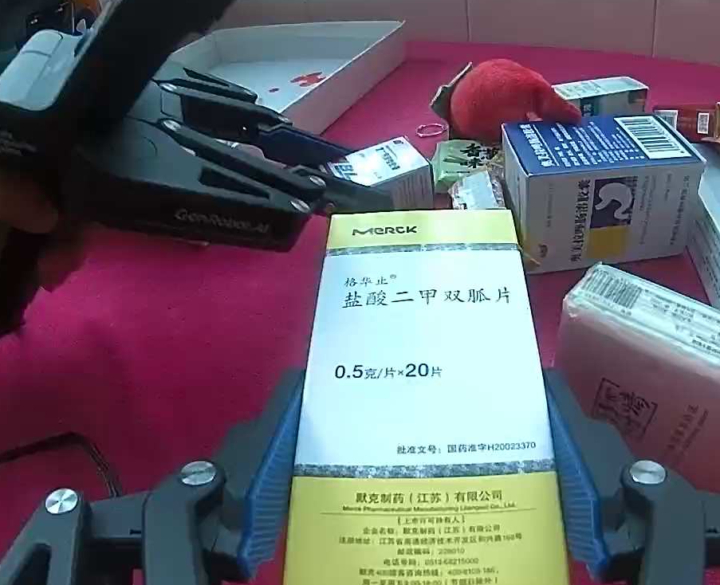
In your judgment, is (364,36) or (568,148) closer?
(568,148)

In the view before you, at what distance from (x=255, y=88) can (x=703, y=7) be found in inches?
17.84

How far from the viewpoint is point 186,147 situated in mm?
160

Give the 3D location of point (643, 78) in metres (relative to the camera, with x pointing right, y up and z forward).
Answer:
(0.245, 0.186, 0.347)

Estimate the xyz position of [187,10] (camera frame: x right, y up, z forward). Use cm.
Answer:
(-5.1, 7.7, 11.5)

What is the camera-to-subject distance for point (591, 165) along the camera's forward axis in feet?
0.551

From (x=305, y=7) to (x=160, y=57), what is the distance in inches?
19.19

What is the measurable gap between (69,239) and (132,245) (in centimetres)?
13.2

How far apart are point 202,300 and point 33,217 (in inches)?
4.23

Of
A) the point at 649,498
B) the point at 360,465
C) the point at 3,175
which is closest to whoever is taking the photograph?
the point at 649,498

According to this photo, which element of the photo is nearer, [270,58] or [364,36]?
[364,36]

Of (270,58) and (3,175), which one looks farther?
(270,58)

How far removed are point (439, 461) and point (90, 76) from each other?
13.7cm

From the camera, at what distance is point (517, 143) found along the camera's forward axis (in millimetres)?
189

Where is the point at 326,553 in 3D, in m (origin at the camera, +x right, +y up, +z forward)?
(-0.008, -0.053, 0.089)

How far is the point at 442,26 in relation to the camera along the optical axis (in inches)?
18.59

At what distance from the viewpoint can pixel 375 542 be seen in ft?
0.293

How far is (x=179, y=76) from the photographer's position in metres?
0.202

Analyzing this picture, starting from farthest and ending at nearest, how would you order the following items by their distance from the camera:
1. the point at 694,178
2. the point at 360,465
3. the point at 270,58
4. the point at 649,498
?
the point at 270,58 → the point at 694,178 → the point at 360,465 → the point at 649,498

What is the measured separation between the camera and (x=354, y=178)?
0.225 metres

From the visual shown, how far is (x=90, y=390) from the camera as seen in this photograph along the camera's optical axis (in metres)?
0.199

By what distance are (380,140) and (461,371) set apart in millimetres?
245

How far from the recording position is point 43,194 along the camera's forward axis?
0.130 metres
